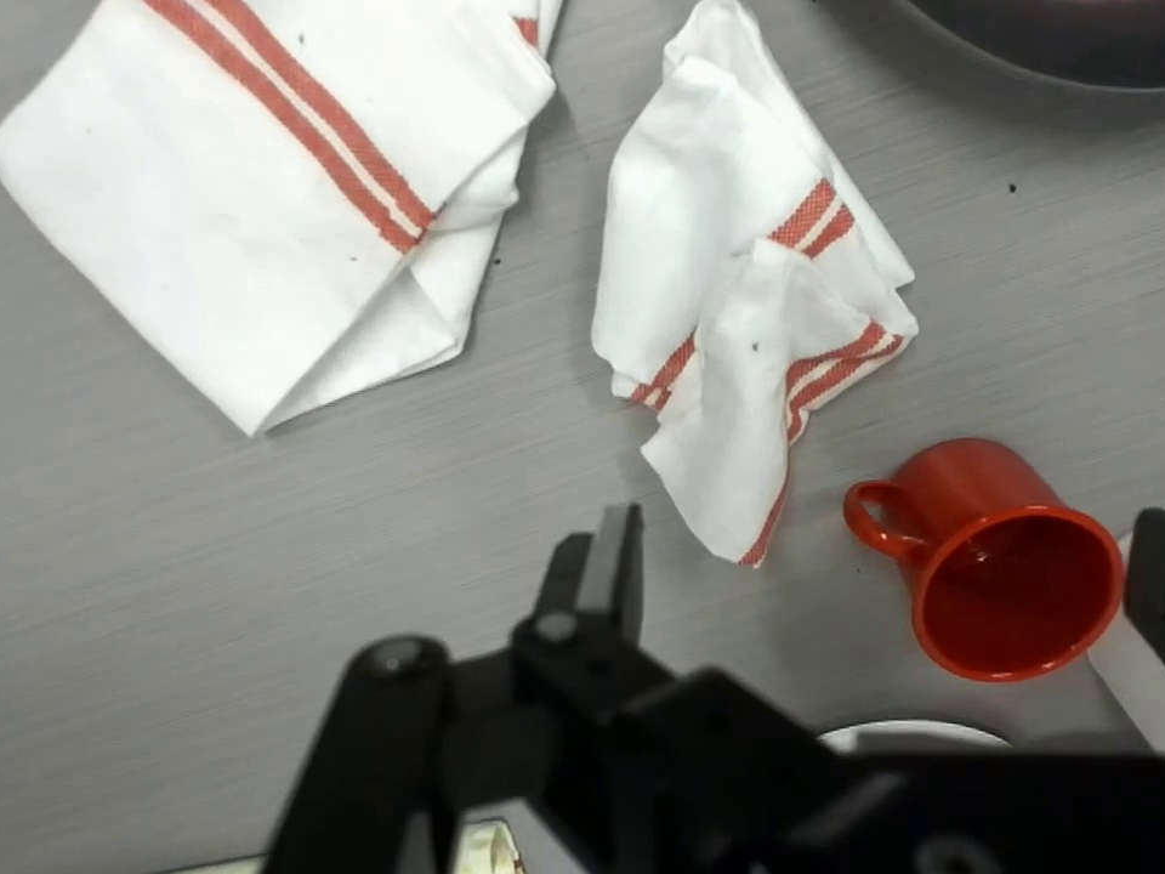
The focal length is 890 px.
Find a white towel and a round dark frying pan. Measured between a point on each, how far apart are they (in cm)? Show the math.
White towel: at (754, 317), depth ≈ 32.6 cm
Round dark frying pan: at (1104, 44), depth ≈ 33.5 cm
Offset in the image plane ≈ 16.8 cm
Depth offset = 33.5 - 32.6 = 0.9 cm
Straight-line distance = sqrt(offset in the image plane^2 + depth offset^2) = sqrt(16.8^2 + 0.9^2) = 16.8 cm
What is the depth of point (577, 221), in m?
0.38
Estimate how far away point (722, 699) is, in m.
0.09
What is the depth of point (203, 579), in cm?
44.3
